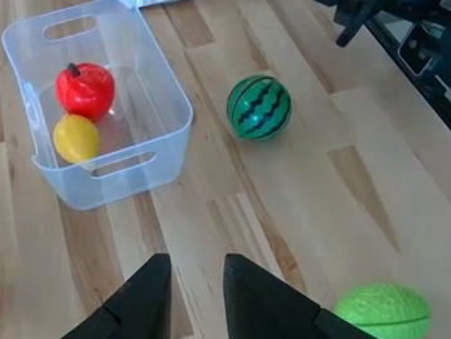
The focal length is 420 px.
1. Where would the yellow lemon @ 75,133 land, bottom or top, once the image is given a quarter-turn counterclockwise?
Bottom.
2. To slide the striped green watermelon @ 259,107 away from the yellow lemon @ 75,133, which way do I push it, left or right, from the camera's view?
Right.
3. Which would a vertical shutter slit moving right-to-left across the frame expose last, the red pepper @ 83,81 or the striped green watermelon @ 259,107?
The red pepper.
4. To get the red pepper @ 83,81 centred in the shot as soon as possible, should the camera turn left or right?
Left.
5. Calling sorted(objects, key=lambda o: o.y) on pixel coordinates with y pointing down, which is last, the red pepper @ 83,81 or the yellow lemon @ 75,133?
The yellow lemon.
